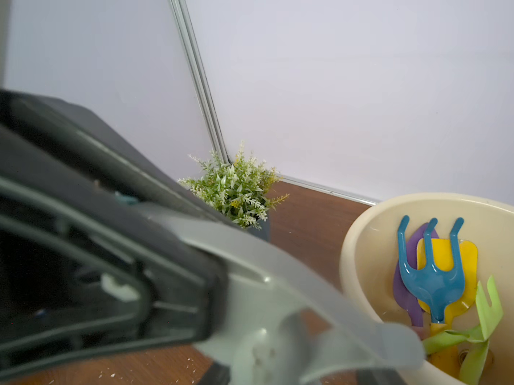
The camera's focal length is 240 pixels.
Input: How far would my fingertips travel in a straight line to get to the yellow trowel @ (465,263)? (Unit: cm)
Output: around 27.7 centimetres
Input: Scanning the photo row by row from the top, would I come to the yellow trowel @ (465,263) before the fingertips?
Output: yes
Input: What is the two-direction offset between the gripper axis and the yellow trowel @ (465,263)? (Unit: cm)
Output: 20.3 centimetres right, 8.3 centimetres down
